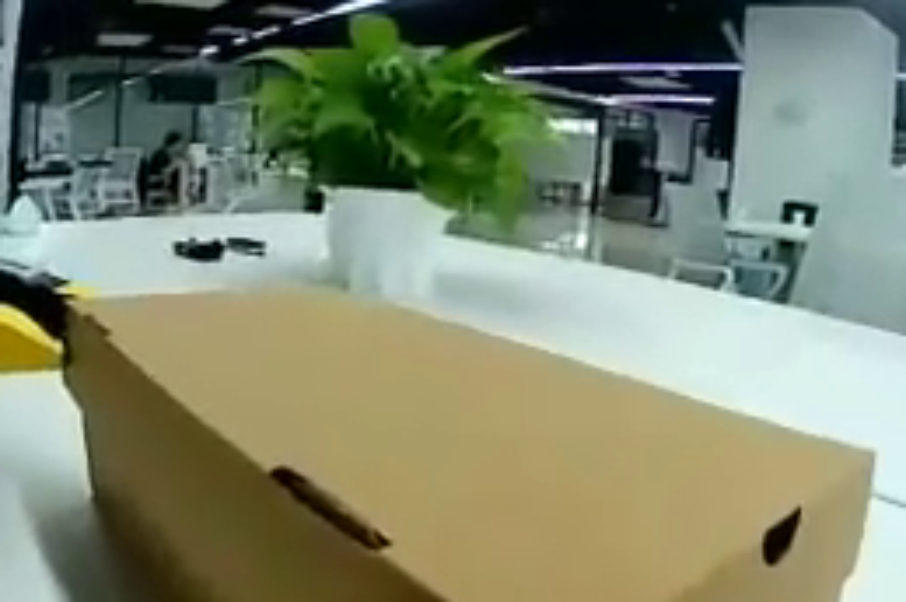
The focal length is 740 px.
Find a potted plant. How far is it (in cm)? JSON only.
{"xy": [411, 138], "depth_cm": 78.9}
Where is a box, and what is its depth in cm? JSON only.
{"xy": [334, 470], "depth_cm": 15.2}
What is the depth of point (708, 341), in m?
0.768
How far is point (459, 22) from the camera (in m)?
5.471
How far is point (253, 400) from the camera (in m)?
0.190
